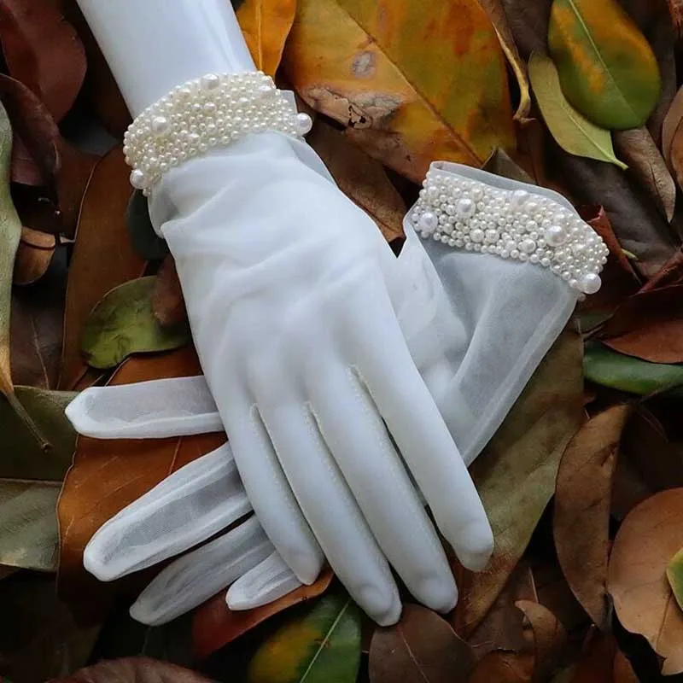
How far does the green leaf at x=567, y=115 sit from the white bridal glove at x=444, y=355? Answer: 11.3 cm
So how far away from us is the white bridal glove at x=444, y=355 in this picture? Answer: 54.7 cm
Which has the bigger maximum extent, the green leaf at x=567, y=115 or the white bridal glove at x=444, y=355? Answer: the white bridal glove
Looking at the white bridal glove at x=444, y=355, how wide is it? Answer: 10.6 cm
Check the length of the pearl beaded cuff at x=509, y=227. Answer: 7.6 cm
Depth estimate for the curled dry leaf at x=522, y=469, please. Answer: 53.9 cm
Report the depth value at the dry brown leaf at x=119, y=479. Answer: 54.1 cm
